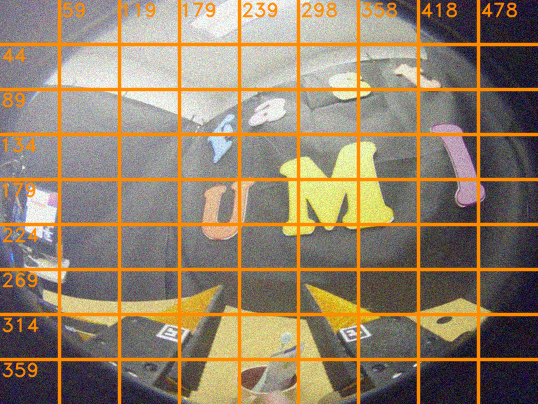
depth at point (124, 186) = 83.5 cm
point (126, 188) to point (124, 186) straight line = 2.0 cm
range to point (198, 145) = 123.3 cm
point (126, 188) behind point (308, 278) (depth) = 33.3 cm
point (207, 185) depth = 100.3 cm
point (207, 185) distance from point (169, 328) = 100.7 cm
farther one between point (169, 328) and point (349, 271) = Point (349, 271)
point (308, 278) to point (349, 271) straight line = 13.3 cm
